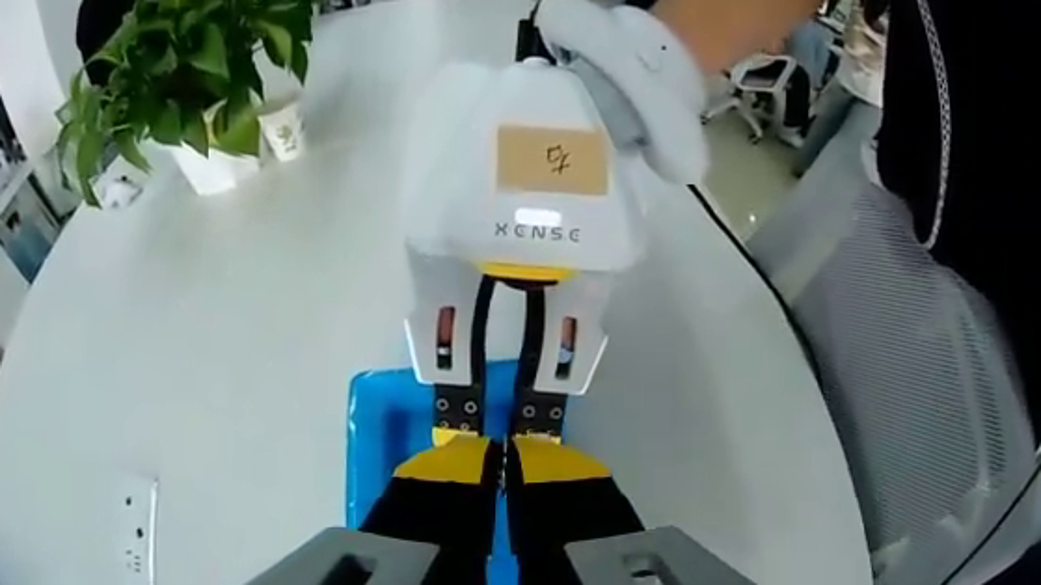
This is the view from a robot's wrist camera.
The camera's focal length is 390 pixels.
**Question:** dist the blue container at (390,416) to the tan sticker at (552,161) (centimetres)? Number only.
**Answer:** 22.7

**Question:** Checking: how far is the tan sticker from my camera right now (centimetres)? Number only.
**Answer:** 8.3

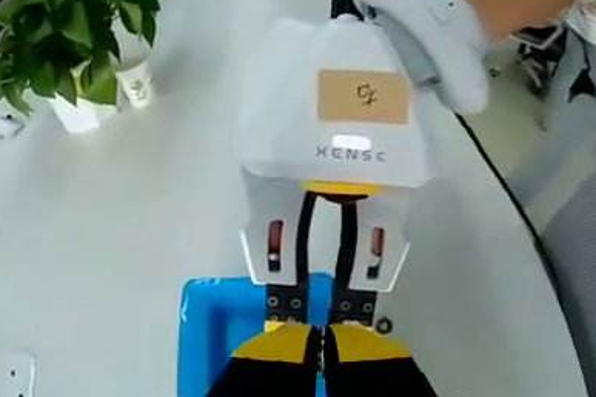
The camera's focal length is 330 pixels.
**Question:** dist the blue container at (222,314) to the tan sticker at (362,96) (centimetres)? Number only.
**Answer:** 25.4

**Question:** Checking: how far is the blue container from my camera right now (centimetres)? Number only.
**Answer:** 26.9

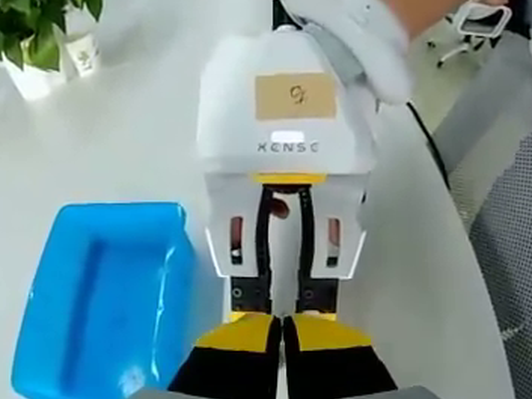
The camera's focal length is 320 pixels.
**Question:** dist the tan sticker at (302,95) to the blue container at (104,319) (centimetres)? Number only.
**Answer:** 23.6

**Question:** Checking: how far is the tan sticker from my camera right now (centimetres)? Number only.
**Answer:** 9.5

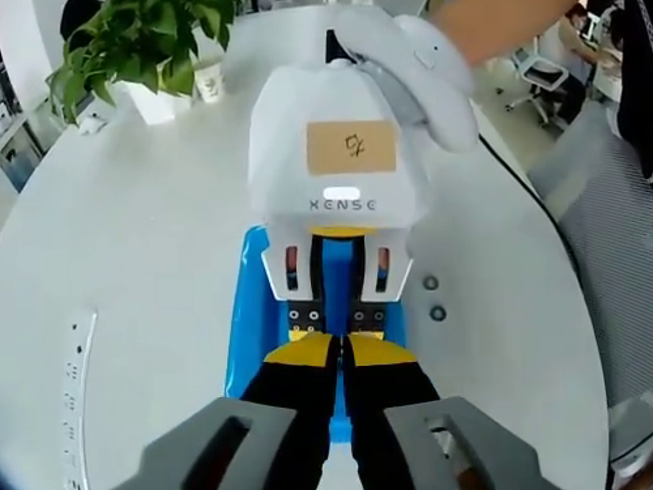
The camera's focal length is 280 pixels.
**Question:** Checking: how far is the tan sticker from my camera right now (centimetres)? Number only.
**Answer:** 7.5

